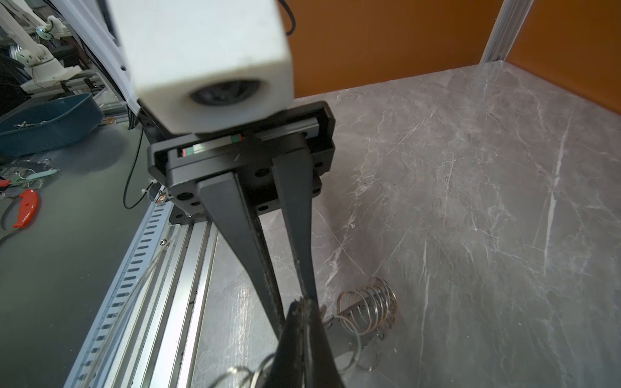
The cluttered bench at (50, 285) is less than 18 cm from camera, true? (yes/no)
no

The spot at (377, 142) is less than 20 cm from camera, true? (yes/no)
no

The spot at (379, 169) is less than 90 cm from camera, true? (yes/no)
yes

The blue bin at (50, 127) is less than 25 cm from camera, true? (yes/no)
no

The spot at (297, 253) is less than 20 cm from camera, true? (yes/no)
yes

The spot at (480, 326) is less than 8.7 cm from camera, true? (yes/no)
no

